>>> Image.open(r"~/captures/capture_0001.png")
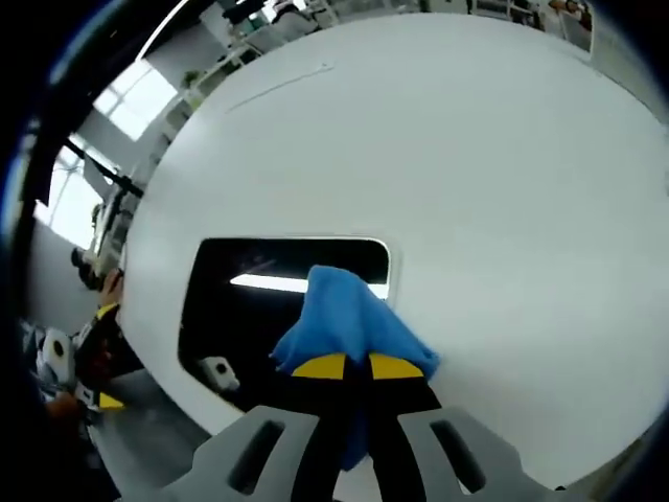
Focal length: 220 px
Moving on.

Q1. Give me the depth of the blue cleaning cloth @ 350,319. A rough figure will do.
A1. Approx. 11 centimeters

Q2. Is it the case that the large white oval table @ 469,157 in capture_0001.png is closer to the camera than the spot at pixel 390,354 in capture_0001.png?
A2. No

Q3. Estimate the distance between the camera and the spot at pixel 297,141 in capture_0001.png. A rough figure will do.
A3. Approx. 24 centimeters

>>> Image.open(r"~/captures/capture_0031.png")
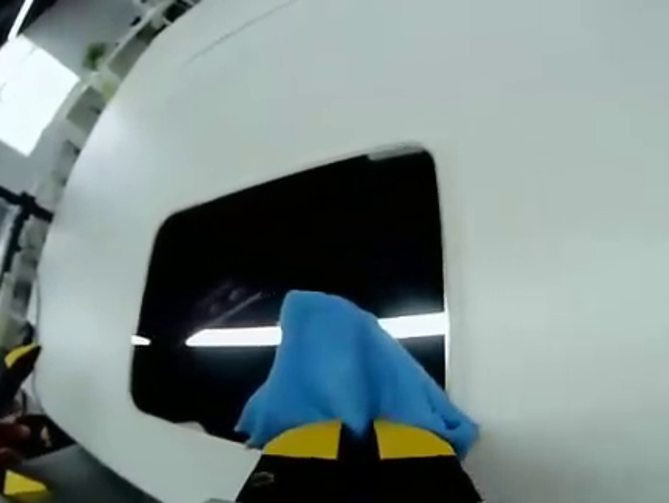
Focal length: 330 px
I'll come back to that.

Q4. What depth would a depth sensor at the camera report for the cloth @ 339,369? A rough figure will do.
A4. Approx. 11 centimeters

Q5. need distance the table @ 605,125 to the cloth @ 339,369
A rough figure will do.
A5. Approx. 19 centimeters

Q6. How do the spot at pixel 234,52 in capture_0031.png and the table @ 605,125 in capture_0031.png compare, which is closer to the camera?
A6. The table @ 605,125 in capture_0031.png

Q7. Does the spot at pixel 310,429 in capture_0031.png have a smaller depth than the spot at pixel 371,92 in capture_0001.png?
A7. Yes

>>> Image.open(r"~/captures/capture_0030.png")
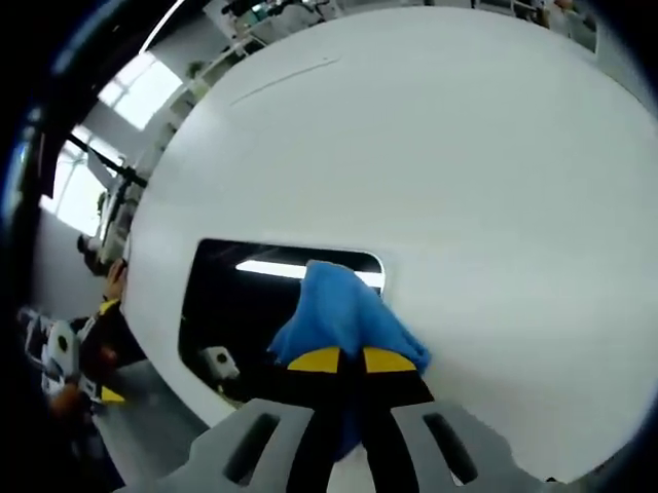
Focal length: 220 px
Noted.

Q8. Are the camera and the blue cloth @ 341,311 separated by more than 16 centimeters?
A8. No

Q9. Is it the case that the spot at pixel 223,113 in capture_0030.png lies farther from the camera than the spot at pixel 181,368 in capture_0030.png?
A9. Yes

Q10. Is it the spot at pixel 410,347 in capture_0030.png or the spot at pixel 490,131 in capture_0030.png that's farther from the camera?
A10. The spot at pixel 490,131 in capture_0030.png

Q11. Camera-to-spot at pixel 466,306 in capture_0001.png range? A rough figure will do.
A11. Approx. 12 centimeters

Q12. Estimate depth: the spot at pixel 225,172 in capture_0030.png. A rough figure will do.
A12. Approx. 27 centimeters

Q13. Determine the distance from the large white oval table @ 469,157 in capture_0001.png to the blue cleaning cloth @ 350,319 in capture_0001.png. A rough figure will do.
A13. Approx. 16 centimeters

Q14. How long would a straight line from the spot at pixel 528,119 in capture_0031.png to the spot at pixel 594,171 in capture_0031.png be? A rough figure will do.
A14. Approx. 5 centimeters

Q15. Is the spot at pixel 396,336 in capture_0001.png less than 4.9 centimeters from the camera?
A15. No

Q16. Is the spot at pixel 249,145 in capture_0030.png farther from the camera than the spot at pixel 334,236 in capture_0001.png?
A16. Yes

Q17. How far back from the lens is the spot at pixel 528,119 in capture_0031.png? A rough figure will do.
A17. Approx. 15 centimeters

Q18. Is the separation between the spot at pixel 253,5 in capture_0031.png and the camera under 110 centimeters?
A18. Yes

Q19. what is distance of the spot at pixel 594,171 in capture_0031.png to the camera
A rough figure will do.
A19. Approx. 12 centimeters

